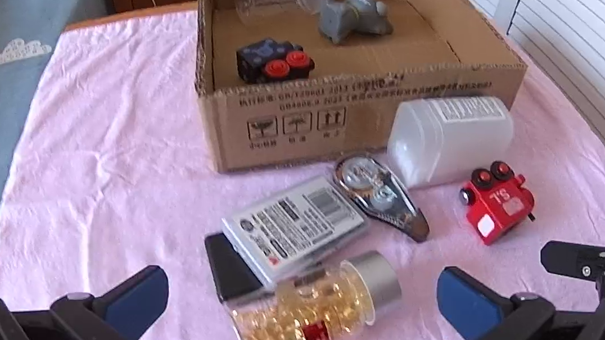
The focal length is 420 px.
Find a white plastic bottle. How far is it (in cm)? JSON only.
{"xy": [451, 139], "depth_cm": 27.0}
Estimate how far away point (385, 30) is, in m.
0.416
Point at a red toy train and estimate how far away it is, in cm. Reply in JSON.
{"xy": [496, 207], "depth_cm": 26.9}
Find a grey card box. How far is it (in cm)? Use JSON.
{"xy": [294, 229], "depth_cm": 26.0}
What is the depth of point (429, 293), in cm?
25.7
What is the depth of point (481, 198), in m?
0.273
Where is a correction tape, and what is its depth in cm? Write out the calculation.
Pixel: (384, 195)
Endpoints: (344, 159), (425, 240)
Size in pixels = √((425 − 344)² + (240 − 159)²) = 115 px
Actual size ≈ 8.5 cm
Distance = focal length × actual size ÷ size in pixels = 420 × 8.5 ÷ 115 = 31.0 cm
